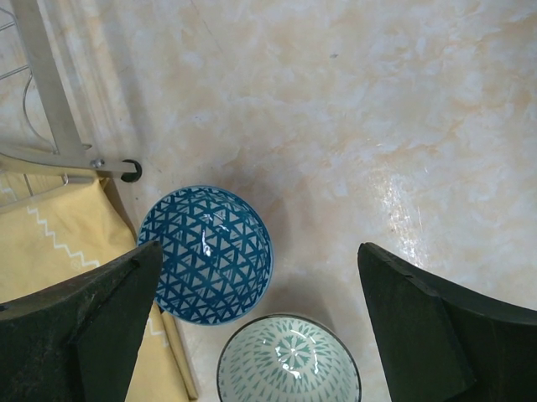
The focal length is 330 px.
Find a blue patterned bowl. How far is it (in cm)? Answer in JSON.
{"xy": [213, 238], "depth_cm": 31.4}
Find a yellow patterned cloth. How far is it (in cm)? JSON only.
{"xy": [54, 239], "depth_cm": 32.7}
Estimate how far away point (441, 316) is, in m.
0.08
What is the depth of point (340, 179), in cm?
30.1
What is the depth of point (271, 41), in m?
0.30
